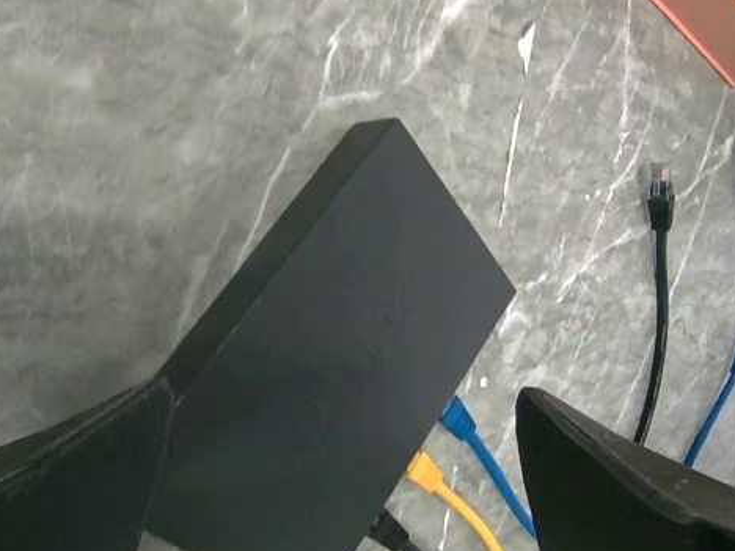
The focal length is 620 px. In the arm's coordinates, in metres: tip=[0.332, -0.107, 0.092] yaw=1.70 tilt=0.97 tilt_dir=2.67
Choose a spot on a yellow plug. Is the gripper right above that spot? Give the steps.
Yellow plug: at (424, 473)
Spot straight below the gripper: (235, 362)
Error right in the image ≈ 0.095 m
Error up in the image ≈ -0.062 m
Image right, in the arm's axes = (cos(yaw), sin(yaw)) = (cos(1.70), sin(1.70)) = (-0.129, 0.992)
Image up, in the arm's axes = (-sin(yaw), cos(yaw)) = (-0.992, -0.129)
Move = error right × image right + error up × image up = 0.095 × (-0.129, 0.992) + (-0.062) × (-0.992, -0.129) = (0.049, 0.102) m
Goal = tip + move = (0.332, -0.107) + (0.049, 0.102) = (0.381, -0.005) m
Distance to move = √(0.049² + 0.102²) = 0.113 m
Lined up (within 0.02 m)? 0.113 ≥ 0.02, so no
